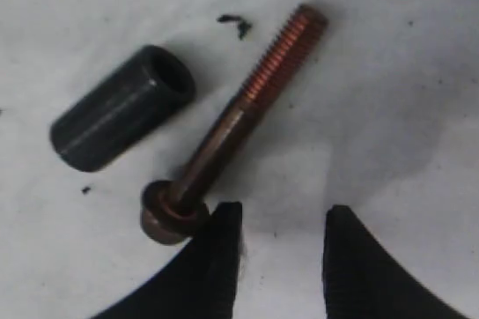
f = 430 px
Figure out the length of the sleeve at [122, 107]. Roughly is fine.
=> 4 cm
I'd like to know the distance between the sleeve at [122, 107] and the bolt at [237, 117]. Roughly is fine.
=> 3 cm
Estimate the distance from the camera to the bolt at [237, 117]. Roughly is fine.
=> 11 cm
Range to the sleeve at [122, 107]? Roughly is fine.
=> 10 cm
